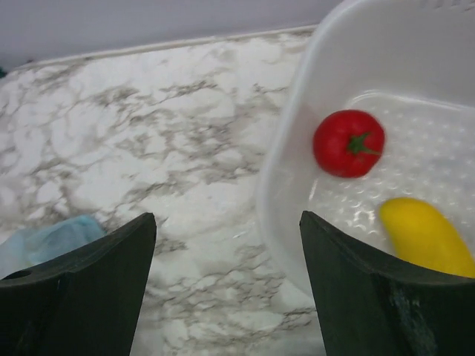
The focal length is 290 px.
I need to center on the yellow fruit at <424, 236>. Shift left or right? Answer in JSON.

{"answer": "right"}

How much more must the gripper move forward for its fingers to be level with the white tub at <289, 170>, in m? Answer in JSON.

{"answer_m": 0.119}

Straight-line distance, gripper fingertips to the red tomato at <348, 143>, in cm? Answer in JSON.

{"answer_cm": 23.1}

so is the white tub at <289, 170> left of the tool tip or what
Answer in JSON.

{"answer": false}

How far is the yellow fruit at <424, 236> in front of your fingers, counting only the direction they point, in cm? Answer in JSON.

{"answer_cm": 6.6}

